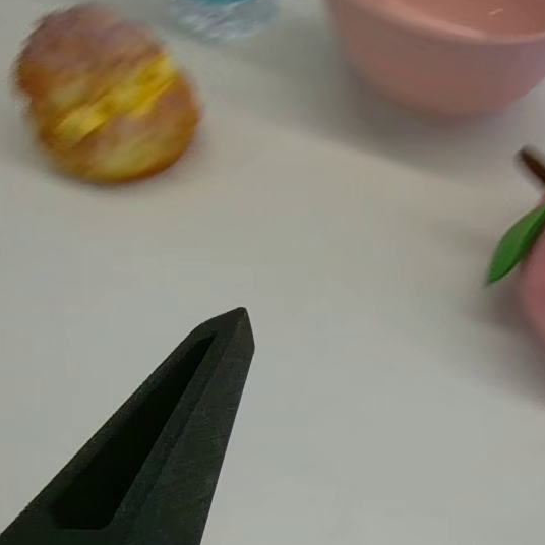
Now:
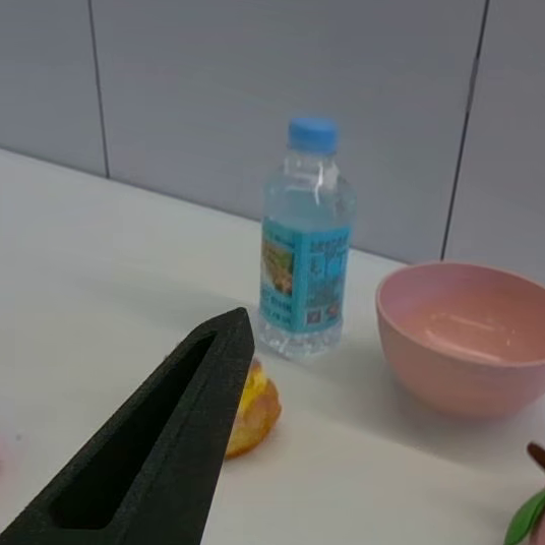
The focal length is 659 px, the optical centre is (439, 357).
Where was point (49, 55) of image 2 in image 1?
out of view
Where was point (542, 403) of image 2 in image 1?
[538, 90]
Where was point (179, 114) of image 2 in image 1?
out of view
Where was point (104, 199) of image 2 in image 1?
out of view
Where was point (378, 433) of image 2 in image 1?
[331, 139]
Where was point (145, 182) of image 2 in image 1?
out of view
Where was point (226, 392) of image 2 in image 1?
on the gripper
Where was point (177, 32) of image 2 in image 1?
out of view
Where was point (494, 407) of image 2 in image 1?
[475, 101]
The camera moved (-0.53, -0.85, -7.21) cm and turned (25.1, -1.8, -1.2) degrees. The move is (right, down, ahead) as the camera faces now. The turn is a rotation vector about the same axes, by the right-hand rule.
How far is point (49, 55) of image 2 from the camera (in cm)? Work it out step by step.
In image 1: out of view, so can't triangulate
Depth by eye ≈ 71.7 cm
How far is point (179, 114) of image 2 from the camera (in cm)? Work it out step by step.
In image 1: out of view, so can't triangulate
Depth by eye ≈ 69.9 cm
